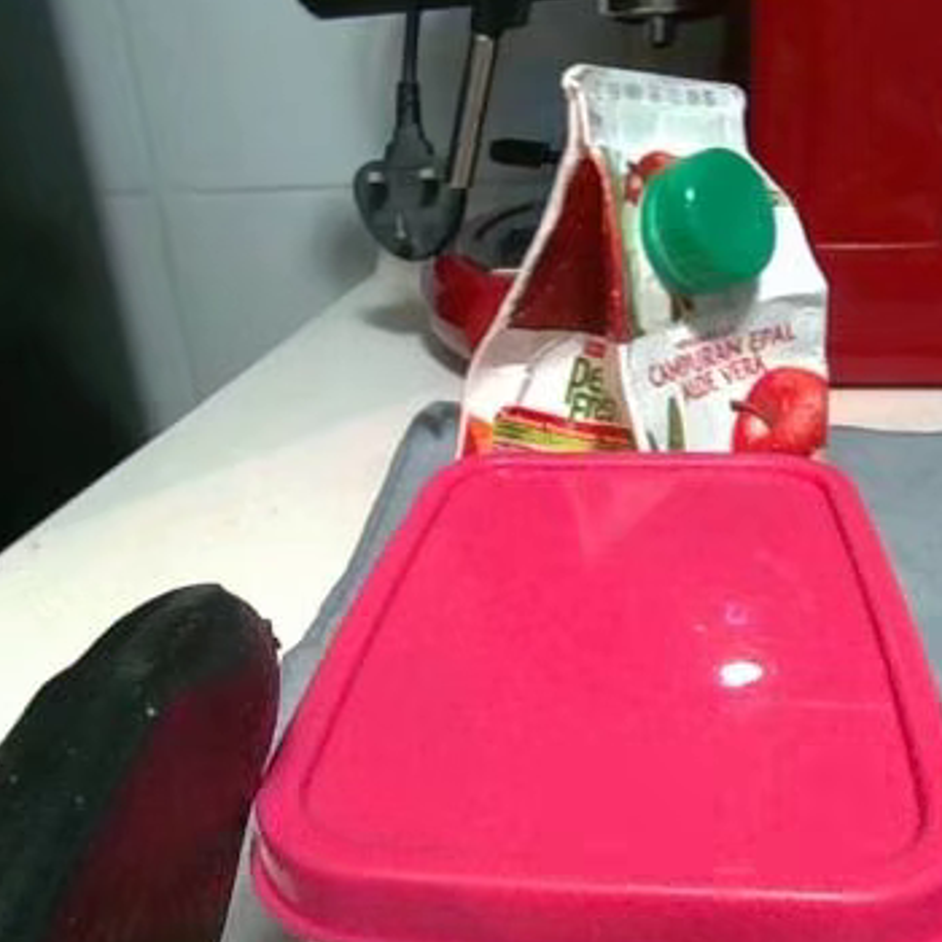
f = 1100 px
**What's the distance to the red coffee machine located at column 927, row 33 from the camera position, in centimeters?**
Roughly 35.1 centimeters from the viewpoint.

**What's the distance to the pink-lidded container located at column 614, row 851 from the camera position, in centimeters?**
Roughly 9.1 centimeters from the viewpoint.

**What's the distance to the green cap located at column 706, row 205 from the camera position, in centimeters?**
Roughly 22.1 centimeters from the viewpoint.

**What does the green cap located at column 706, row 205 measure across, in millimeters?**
It measures about 29 millimeters.

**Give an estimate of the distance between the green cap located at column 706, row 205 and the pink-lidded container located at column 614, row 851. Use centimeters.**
The distance is about 16.2 centimeters.

